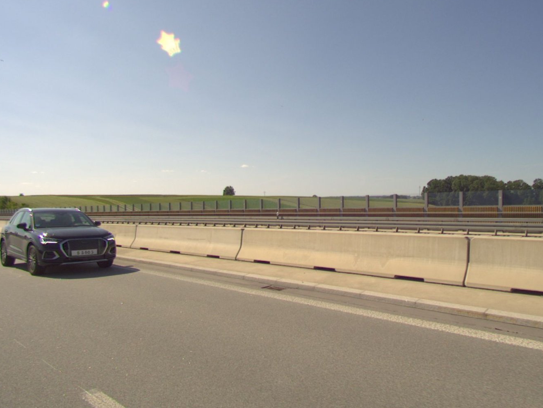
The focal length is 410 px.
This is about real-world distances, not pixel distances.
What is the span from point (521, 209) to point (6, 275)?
66.5 ft

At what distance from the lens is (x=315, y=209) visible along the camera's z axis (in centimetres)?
2868

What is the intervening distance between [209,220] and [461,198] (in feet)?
69.3

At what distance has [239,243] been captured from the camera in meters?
11.0

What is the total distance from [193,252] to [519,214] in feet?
51.2

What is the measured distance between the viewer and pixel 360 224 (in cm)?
2383

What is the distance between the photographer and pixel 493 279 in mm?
6176

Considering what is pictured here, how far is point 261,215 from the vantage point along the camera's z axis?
3238 cm

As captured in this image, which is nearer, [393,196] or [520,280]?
[520,280]

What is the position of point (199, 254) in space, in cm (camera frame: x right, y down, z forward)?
(-202, 141, 1199)

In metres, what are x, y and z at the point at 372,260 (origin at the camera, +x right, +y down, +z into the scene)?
(1.99, 1.07, 7.90)

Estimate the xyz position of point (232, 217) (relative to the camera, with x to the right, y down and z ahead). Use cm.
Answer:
(-318, 111, 3493)

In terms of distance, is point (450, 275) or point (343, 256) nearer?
point (450, 275)

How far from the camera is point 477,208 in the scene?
2016 centimetres

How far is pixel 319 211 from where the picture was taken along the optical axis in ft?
91.6

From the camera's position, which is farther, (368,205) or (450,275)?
(368,205)

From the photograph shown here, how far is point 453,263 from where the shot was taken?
6765 millimetres

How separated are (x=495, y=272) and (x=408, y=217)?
1740 centimetres

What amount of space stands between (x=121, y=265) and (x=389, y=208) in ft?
53.7

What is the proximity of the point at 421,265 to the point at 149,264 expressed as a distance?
766 cm

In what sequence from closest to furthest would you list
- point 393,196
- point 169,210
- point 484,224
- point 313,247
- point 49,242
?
1. point 313,247
2. point 49,242
3. point 484,224
4. point 393,196
5. point 169,210

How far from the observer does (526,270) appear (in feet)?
19.4

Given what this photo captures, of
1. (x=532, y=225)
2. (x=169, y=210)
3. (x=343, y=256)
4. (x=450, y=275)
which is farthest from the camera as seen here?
(x=169, y=210)
